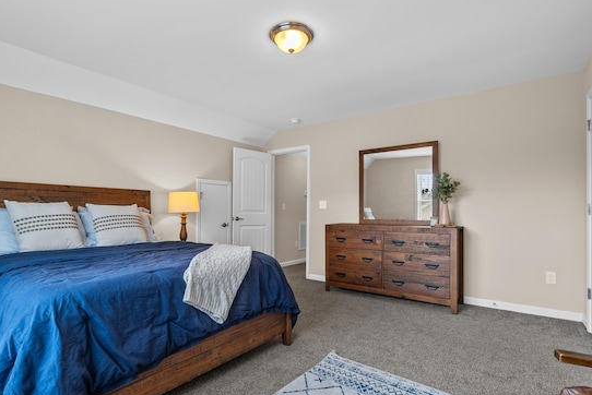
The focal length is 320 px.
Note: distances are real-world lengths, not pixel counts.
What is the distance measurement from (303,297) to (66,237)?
2429 millimetres

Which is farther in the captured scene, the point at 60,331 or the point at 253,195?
the point at 253,195

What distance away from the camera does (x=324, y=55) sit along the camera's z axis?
2776 mm

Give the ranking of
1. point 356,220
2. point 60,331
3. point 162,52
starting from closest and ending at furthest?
point 60,331 → point 162,52 → point 356,220

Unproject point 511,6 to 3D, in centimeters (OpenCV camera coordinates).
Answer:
(139, -123, 213)

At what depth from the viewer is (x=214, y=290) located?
6.20 feet

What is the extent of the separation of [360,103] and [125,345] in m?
3.49

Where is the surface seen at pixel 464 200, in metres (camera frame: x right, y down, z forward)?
(1.88, 0.04, 3.61)

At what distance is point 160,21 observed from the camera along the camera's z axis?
2302 mm

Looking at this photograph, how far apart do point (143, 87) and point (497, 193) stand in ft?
12.9

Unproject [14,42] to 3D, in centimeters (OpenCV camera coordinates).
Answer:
(-218, -120, 255)

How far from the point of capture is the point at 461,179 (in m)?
3.63

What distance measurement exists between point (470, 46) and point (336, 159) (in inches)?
89.2

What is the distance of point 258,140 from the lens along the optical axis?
5.22 metres

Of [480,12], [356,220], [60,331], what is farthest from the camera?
[356,220]

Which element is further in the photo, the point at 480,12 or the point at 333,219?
the point at 333,219

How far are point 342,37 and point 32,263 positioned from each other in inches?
102

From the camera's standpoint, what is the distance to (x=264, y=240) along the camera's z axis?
517 cm

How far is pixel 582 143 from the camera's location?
301cm

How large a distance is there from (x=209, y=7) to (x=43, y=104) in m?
2.02

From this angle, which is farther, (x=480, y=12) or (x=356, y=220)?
(x=356, y=220)

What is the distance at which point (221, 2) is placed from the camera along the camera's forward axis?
211 cm

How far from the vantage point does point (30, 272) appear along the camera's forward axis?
1.71 metres
